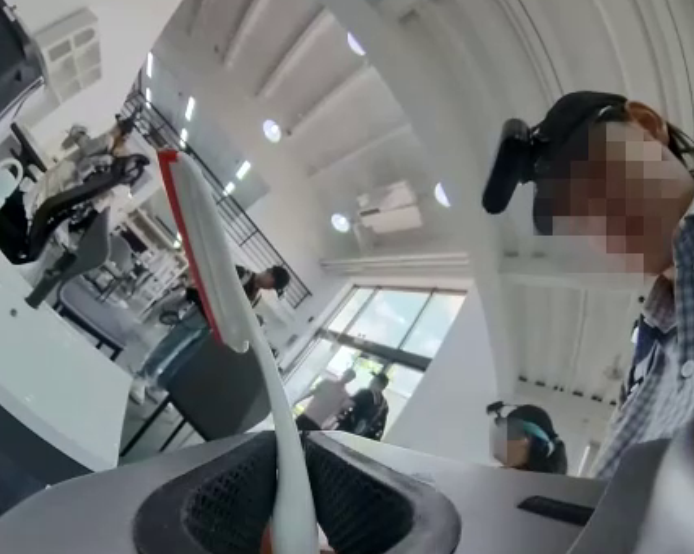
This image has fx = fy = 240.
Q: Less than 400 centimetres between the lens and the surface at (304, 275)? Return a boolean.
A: false
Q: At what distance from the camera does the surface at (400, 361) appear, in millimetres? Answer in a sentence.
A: The camera is separated from the surface at (400, 361) by 4347 millimetres.
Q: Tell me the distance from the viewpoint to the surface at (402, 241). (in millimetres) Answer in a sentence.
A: The surface at (402, 241) is at a depth of 6458 millimetres.
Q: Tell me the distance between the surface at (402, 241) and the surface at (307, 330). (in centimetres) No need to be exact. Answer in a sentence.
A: Taking depth into account, the surface at (402, 241) and the surface at (307, 330) are 331 centimetres apart.
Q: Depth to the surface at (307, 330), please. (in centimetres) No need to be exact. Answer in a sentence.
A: The surface at (307, 330) sits 615 centimetres from the camera.
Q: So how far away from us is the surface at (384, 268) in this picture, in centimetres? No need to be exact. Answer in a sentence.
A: Seen from the camera, the surface at (384, 268) lies at a depth of 624 centimetres.
